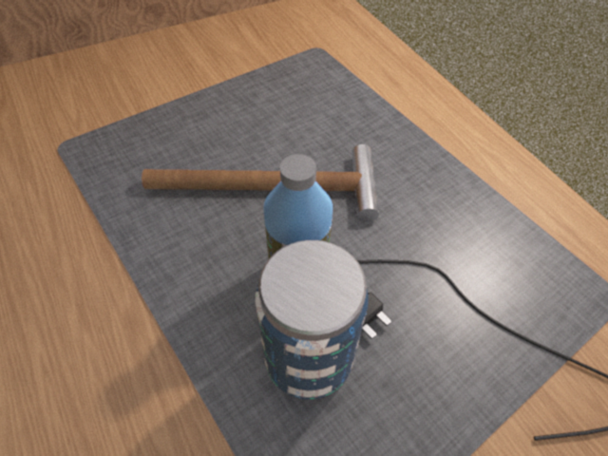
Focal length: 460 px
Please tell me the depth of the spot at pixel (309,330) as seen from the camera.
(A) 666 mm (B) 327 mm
B

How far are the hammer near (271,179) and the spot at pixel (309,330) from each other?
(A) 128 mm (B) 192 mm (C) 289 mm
C

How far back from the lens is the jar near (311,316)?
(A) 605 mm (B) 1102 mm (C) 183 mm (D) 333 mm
D

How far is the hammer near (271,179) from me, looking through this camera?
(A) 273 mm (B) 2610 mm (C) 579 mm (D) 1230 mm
C

